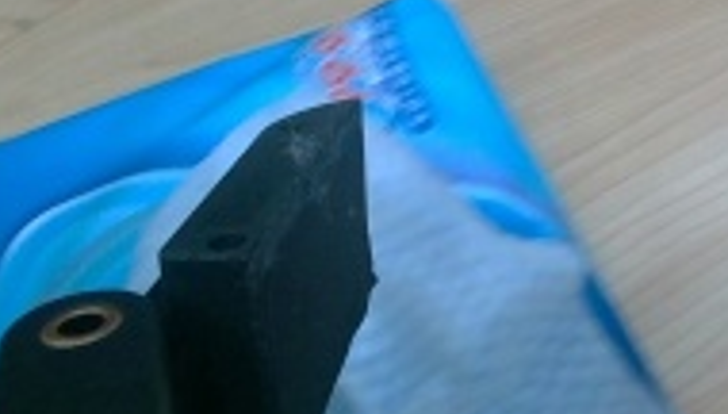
closer one (the point at (9, 143), the point at (136, 274)) = The point at (136, 274).
how much farther the point at (546, 74) is than the point at (699, 281) = 48mm.
distance from camera to the point at (699, 189) = 220mm.
estimated depth of the point at (634, 208) = 222mm.
camera range to the point at (622, 93) = 243mm.
